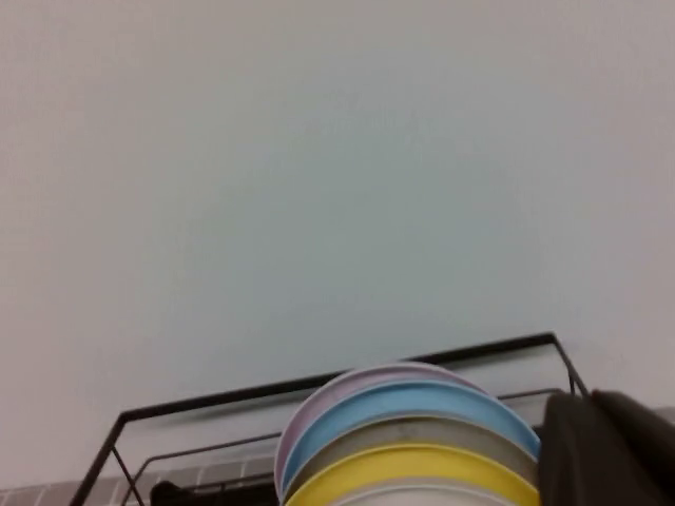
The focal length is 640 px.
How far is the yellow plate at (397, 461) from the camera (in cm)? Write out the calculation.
Actual size ≈ 11.1 cm
Edge pixels: (315, 474), (517, 474)
Apparent size = 517 - 315 = 202 px
Distance = focal length * actual size / apparent size = 640 * 11.1 / 202 = 35.2 cm
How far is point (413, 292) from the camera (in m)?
0.576
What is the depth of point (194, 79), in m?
0.491
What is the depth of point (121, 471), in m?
0.685
